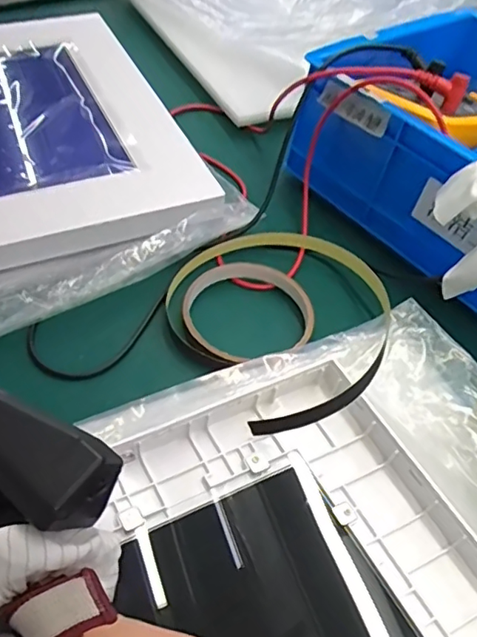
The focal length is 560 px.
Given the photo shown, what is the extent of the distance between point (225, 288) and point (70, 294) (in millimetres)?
106

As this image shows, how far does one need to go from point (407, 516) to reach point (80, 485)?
0.579ft

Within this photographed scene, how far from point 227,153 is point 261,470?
357 millimetres

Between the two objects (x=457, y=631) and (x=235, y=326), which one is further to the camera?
(x=235, y=326)

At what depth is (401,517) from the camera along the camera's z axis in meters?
0.275

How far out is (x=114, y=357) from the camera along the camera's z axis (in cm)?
33.6

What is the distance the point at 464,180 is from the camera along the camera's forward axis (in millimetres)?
343

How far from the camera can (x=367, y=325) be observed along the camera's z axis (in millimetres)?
353

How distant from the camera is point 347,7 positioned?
1.870ft

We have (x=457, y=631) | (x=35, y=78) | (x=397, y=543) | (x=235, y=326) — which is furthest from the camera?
(x=35, y=78)

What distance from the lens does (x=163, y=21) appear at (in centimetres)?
65.7

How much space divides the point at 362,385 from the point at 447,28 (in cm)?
34.9

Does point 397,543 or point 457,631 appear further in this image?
point 397,543

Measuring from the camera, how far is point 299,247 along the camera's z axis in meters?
0.418

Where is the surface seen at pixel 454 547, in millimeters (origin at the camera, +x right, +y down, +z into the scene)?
(103, 110, 264)

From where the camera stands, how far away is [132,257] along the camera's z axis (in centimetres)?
36.8

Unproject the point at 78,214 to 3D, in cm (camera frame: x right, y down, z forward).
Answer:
(-12.6, -8.0, 44.0)

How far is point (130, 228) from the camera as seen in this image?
389 millimetres

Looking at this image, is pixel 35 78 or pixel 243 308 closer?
pixel 243 308

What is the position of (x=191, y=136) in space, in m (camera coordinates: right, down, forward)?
(-0.045, -0.166, 0.543)

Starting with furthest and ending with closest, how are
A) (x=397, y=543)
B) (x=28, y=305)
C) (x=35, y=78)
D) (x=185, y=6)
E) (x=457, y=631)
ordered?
(x=185, y=6)
(x=35, y=78)
(x=28, y=305)
(x=397, y=543)
(x=457, y=631)

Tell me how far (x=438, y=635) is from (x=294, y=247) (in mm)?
270

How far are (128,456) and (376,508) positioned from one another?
0.418ft
